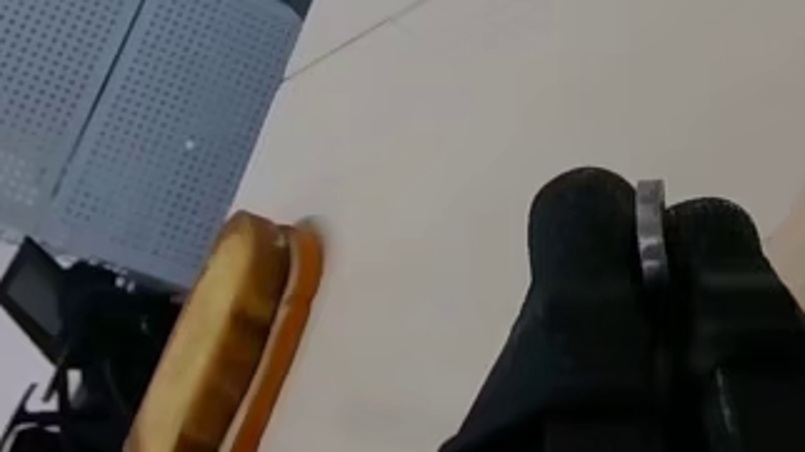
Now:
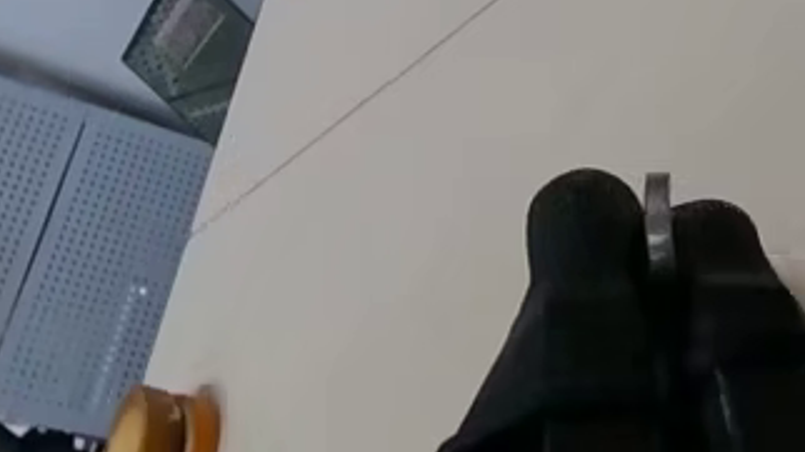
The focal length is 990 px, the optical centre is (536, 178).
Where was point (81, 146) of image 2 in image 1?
out of view
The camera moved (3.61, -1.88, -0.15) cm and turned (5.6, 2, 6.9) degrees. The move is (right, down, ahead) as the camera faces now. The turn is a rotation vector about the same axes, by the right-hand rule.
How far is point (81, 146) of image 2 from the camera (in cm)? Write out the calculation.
Same point in image 1: out of view, so can't triangulate
Depth ≈ 145.9 cm
